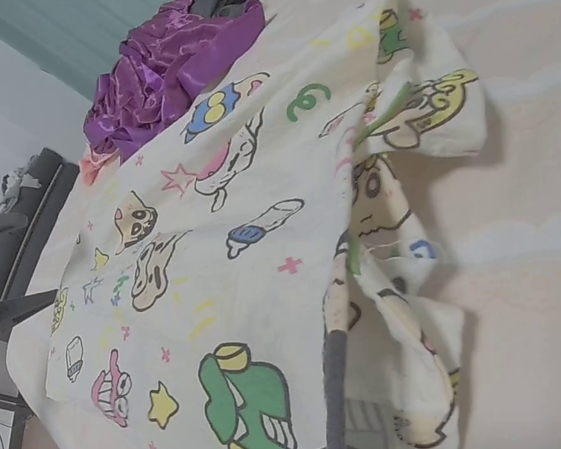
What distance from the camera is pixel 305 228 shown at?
0.368ft

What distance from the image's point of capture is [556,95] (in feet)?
0.346

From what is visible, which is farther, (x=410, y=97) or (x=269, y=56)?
(x=269, y=56)

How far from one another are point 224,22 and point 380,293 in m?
0.451

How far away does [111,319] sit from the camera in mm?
170

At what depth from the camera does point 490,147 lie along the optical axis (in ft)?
0.379

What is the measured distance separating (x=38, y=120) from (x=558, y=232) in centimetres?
255.6

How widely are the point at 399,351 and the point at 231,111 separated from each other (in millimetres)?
146

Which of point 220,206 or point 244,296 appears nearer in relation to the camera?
point 244,296

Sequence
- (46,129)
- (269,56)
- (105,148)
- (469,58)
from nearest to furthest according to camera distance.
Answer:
1. (469,58)
2. (269,56)
3. (105,148)
4. (46,129)

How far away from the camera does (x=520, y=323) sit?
0.259ft

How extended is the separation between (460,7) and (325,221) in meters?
0.181

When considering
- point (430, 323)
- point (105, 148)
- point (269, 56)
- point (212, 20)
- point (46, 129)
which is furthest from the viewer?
point (46, 129)

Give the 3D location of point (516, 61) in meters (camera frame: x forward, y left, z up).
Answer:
(0.127, -0.107, 0.081)

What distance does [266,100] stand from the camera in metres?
0.158

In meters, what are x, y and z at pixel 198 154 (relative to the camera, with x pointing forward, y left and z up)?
(0.187, 0.046, 0.040)

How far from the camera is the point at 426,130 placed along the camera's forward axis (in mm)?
101

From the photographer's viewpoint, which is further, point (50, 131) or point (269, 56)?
point (50, 131)

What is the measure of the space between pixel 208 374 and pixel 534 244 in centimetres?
12.1

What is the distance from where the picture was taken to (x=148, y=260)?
0.514 ft

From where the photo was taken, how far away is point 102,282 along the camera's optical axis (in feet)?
0.604

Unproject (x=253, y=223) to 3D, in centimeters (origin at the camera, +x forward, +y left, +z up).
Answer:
(13.5, 1.1, 0.1)

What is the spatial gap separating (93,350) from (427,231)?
190 mm
